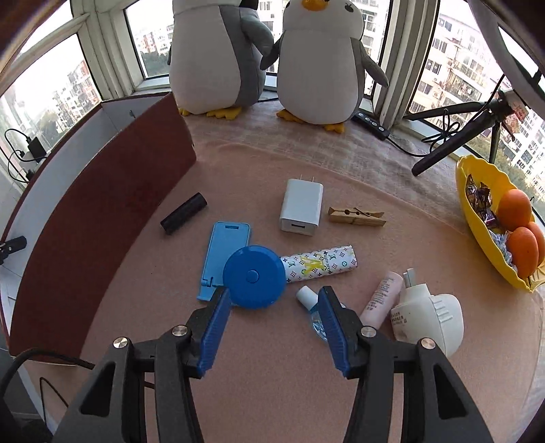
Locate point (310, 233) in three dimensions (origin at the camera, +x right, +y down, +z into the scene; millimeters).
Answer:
(35, -3, 194)

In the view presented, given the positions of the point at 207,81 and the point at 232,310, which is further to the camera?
the point at 207,81

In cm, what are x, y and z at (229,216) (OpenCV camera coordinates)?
(-4.5, -2.1, 20.9)

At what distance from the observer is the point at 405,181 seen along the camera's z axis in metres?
0.232

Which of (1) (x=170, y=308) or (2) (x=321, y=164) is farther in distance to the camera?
(2) (x=321, y=164)

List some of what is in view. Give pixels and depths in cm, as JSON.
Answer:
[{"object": "round blue plastic disc", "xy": [253, 277], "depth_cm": 15.7}]

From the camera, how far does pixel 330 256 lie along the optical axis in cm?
17.5

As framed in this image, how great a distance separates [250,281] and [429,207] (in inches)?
9.25

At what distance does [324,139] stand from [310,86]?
0.080 m

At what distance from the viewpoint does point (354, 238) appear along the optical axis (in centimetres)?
19.5

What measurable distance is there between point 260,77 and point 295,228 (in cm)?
26.0

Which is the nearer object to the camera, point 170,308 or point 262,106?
point 170,308

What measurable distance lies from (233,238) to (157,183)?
0.109 m

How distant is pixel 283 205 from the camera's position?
7.38 inches

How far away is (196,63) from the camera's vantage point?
8.73 inches

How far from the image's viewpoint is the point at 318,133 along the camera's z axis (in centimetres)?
27.3

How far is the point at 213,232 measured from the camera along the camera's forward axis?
0.195m

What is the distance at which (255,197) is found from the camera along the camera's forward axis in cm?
21.9
